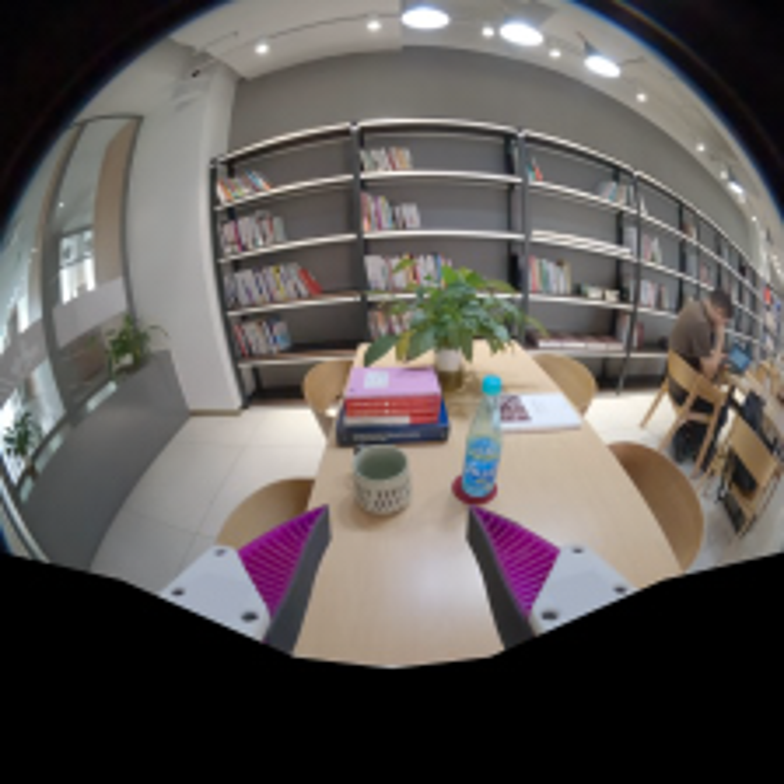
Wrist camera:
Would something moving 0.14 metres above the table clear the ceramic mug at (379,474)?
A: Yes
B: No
A
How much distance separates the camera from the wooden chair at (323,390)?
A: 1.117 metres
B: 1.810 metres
A
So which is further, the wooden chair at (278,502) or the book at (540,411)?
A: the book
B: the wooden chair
A
